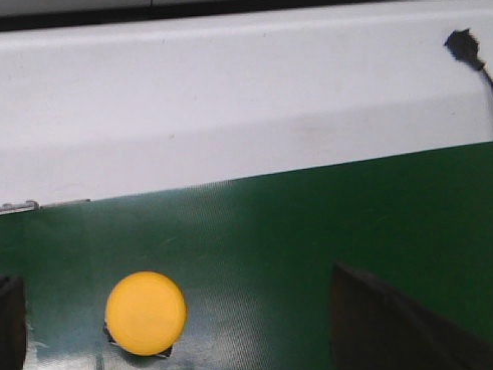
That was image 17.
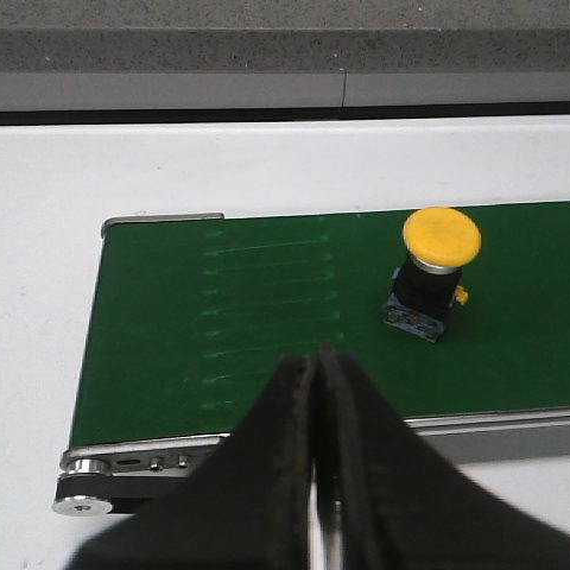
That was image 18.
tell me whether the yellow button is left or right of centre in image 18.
Right.
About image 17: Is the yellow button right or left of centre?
Left.
